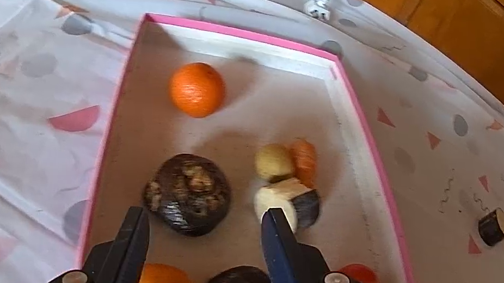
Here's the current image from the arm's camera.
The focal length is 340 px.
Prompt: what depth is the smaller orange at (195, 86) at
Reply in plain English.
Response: In this image, the depth of the smaller orange at (195, 86) is roughly 22 cm.

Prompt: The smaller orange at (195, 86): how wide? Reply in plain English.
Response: The span of the smaller orange at (195, 86) from edge to edge is 4 cm.

